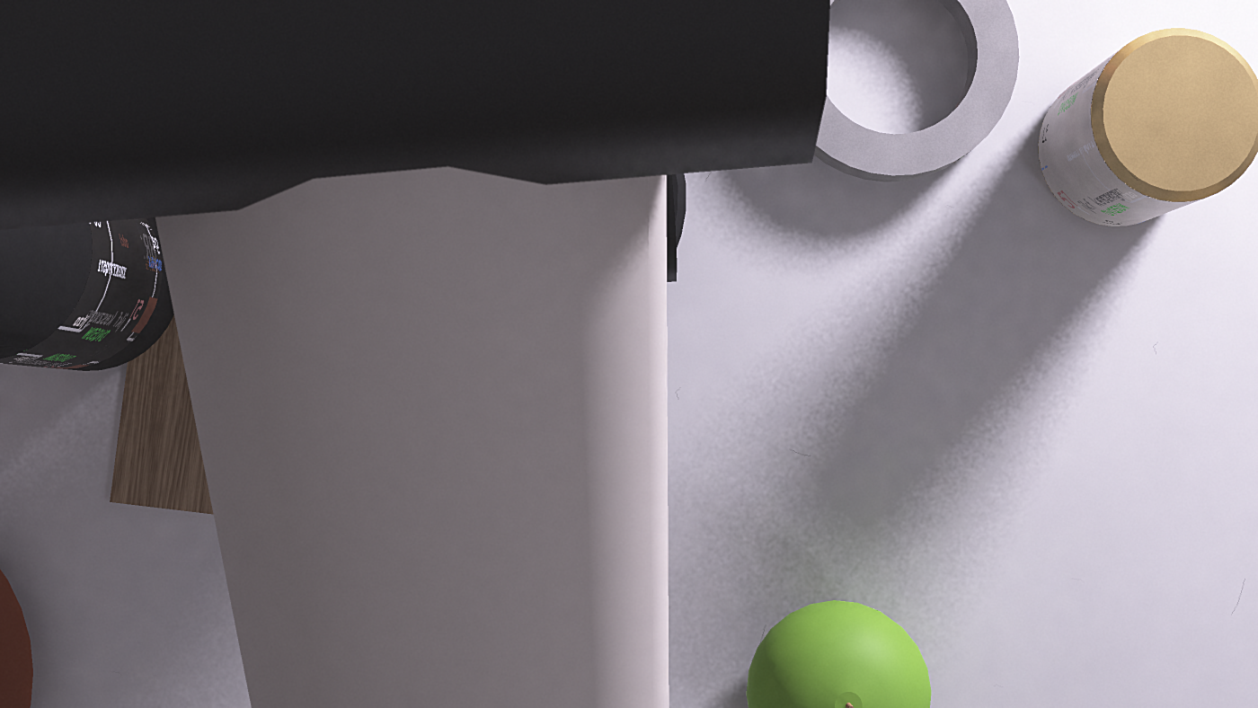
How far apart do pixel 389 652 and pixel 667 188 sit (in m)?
0.456

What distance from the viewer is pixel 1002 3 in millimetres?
892

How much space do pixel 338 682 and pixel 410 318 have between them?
0.076 m

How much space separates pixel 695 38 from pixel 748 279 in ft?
2.255

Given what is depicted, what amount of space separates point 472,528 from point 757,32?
0.094 m

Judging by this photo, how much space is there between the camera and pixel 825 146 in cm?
88.9

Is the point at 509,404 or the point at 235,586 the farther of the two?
the point at 235,586

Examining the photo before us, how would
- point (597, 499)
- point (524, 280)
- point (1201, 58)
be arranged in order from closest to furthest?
point (524, 280)
point (597, 499)
point (1201, 58)

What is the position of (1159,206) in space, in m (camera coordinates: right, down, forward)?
(0.229, -0.064, 0.824)

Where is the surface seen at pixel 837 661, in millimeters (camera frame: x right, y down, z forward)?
(90, 134, 832)

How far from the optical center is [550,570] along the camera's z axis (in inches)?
11.63

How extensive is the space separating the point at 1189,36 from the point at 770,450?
26.7cm

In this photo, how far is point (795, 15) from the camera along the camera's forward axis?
22.4 cm

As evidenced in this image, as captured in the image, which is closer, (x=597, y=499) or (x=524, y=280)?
(x=524, y=280)

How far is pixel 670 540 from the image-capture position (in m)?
0.906

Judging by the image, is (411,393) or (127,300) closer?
(411,393)

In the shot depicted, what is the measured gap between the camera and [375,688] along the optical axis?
11.94 inches

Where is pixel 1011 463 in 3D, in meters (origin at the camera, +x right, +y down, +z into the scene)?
(0.182, 0.052, 0.908)

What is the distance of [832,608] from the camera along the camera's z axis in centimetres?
85.5

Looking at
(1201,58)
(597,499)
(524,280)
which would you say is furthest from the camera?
(1201,58)

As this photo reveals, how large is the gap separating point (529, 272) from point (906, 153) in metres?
0.649

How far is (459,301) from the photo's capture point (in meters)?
0.258

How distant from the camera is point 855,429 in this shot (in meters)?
0.908
